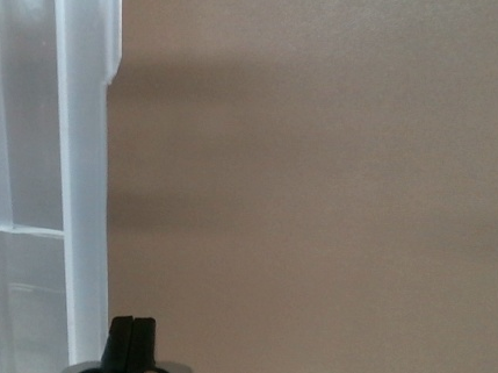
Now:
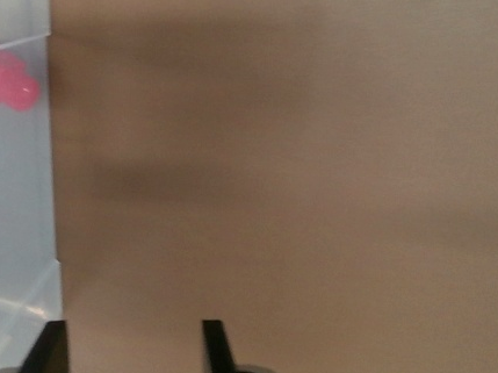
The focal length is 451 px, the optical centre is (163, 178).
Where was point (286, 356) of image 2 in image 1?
hidden
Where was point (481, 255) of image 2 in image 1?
[270, 222]
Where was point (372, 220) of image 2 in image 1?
[173, 196]
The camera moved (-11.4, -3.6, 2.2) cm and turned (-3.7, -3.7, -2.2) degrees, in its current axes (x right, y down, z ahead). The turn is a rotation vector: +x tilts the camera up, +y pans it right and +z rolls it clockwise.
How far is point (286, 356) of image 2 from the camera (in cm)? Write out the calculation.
Match in image 1: hidden, so can't triangulate
Depth ≈ 36.2 cm
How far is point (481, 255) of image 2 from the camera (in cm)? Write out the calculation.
Match in image 1: (270, 222)
Lens distortion: small
Without the rotation = (270, 222) rotated by (3.7, 3.7, 2.2) degrees = (299, 198)
Shift in x = 299 - 481 = -182 px
Pixels from centre = 299 - 163 = 136 px
Depth = (focal length · move right - pixels from centre · move ahead) / shift = (451 · (-11.4) - 136 · 2.2) / (-182) = (-5141.4 - 299.2) / (-182) = -5440.6 / (-182) = 29.9 cm
